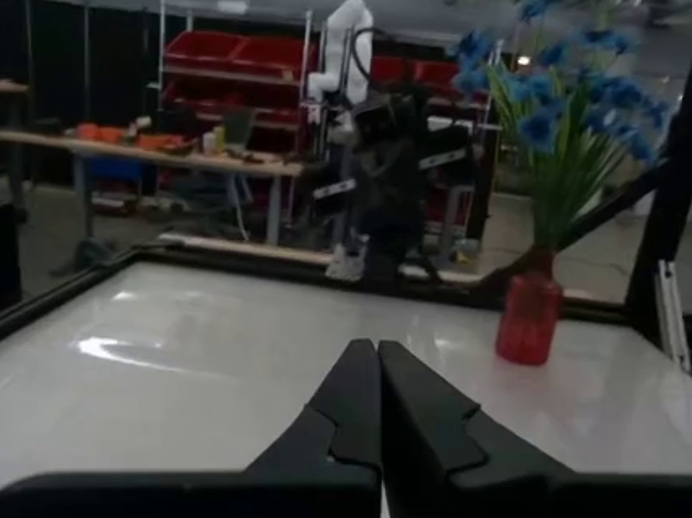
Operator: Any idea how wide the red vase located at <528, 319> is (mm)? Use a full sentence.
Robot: The estimated width of the red vase located at <528, 319> is 55 millimeters.
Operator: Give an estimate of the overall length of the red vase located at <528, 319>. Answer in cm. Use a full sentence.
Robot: Taking its longest dimension, the red vase located at <528, 319> measures about 12.9 centimeters.
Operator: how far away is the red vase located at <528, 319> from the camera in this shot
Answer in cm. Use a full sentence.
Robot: Relative to the camera, the red vase located at <528, 319> sits at a depth of 58.0 centimeters.
